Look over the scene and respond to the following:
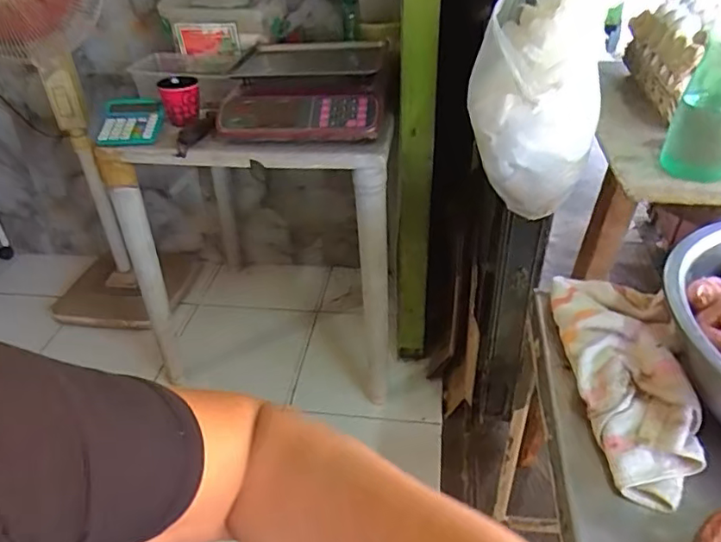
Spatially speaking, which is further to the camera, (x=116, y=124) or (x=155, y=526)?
(x=116, y=124)

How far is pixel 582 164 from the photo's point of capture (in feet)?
2.65

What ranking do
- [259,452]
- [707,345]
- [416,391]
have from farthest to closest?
[416,391] > [707,345] > [259,452]

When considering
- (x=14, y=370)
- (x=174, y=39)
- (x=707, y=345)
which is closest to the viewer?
(x=14, y=370)

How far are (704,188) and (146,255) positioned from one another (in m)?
1.07

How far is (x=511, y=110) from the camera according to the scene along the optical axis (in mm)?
792

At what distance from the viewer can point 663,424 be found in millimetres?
545

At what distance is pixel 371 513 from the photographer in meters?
0.31

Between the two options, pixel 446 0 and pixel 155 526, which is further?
pixel 446 0

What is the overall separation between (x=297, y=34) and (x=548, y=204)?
0.86m

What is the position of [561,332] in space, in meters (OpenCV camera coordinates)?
(0.236, 0.072, 0.659)

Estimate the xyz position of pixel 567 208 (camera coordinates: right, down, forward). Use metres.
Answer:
(0.772, -0.234, 2.100)

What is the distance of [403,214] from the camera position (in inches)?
53.70

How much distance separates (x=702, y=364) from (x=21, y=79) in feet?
5.66

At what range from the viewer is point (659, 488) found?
51.4cm

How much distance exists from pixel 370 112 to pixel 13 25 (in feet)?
2.83

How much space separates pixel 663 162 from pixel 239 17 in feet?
3.28

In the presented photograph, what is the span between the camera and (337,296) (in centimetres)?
174.0

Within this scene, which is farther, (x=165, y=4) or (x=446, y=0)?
(x=165, y=4)

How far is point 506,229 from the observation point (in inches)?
43.36

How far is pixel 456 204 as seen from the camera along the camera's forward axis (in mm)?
1364

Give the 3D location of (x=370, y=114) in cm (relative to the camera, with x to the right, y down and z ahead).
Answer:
(1.8, -28.9, 103.6)

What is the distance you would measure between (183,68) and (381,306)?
2.404 feet
